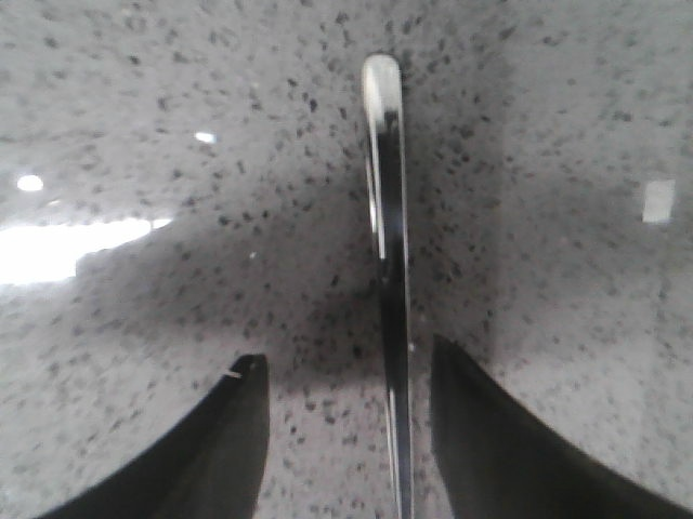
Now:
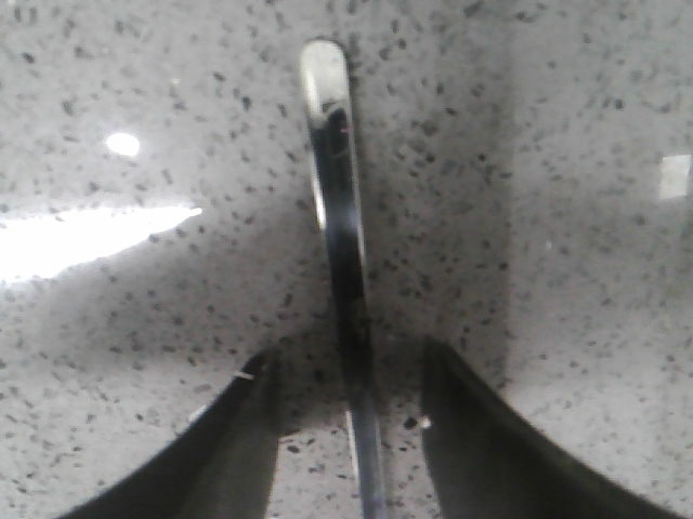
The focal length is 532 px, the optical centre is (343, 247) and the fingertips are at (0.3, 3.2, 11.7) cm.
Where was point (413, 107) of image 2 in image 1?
[453, 113]
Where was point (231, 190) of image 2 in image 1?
[294, 181]
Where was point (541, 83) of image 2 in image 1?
[562, 97]
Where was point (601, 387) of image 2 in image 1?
[606, 370]
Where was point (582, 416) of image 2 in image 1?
[588, 397]
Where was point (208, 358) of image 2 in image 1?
[261, 331]
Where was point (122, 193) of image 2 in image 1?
[201, 179]
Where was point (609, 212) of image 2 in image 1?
[616, 211]
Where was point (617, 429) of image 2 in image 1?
[620, 410]
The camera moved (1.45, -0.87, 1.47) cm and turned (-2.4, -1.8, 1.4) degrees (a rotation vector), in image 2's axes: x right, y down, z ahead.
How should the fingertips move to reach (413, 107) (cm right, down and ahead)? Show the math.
In image 1: (453, 113)
Lens distortion: small
Corrected for the turn = (453, 113) rotated by (2.4, 1.8, -1.4) degrees = (468, 85)
Disparity in x = 468 - 413 = 55 px
Pixels from centre = 468 - 343 = 125 px
Depth = (focal length × move right - pixels from centre × move ahead) / disparity = (532 × 1.45 - 125 × 1.47) / 55 = (771.4 - 183.75) / 55 = 587.65 / 55 = 10.7 cm
Right of the camera = (x - centre x) × depth / focal length = (413 - 343) × 10.7 / 532 = 1.4 cm
Down from the camera = (y - centre y) × depth / focal length = (107 - 247) × 10.7 / 532 = -2.8 cm
From the fingertips = (right, down, depth) - fingertips = (1.4, -2.8, 10.7) - (0.3, 3.2, 11.7) = (1.1, -6.0, -1.0) cm
If I closed now, would that point be between the fingertips? no
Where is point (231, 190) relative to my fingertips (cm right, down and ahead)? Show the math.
In image 1: (294, 181)
Lens distortion: small
Corrected for the turn = (294, 181) rotated by (2.4, 1.8, -1.4) degrees = (309, 159)
Disparity in x = 309 - 231 = 78 px
Pixels from centre = 309 - 343 = -34 px
Depth = (focal length × move right - pixels from centre × move ahead) / disparity = (532 × 1.45 - (-34) × 1.47) / 78 = (771.4 - (-49.98)) / 78 = 821.38 / 78 = 10.5 cm
Right of the camera = (x - centre x) × depth / focal length = (231 - 343) × 10.5 / 532 = -2.2 cm
Down from the camera = (y - centre y) × depth / focal length = (190 - 247) × 10.5 / 532 = -1.1 cm
From the fingertips = (right, down, depth) - fingertips = (-2.2, -1.1, 10.5) - (0.3, 3.2, 11.7) = (-2.5, -4.3, -1.2) cm
If I closed now, would that point be between the fingertips? no
